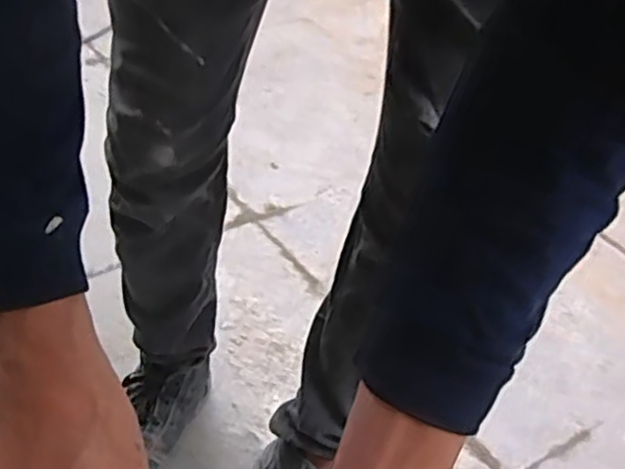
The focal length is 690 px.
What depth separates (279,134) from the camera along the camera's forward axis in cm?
154.9

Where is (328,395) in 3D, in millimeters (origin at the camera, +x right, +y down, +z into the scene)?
(15, 172, 735)

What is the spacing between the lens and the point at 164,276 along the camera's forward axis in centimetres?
72.7

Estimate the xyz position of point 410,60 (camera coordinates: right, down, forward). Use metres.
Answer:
(0.065, -0.124, 0.572)

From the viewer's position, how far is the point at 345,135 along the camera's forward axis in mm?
1643

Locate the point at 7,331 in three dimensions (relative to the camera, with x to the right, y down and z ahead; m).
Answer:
(-0.136, 0.042, 0.287)

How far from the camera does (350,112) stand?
1.723 m

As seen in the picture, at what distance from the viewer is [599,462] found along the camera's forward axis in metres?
1.106

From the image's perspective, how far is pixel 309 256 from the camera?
1.284 m

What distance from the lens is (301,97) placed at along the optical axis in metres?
1.671

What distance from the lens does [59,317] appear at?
0.291 meters

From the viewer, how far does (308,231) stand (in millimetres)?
1341
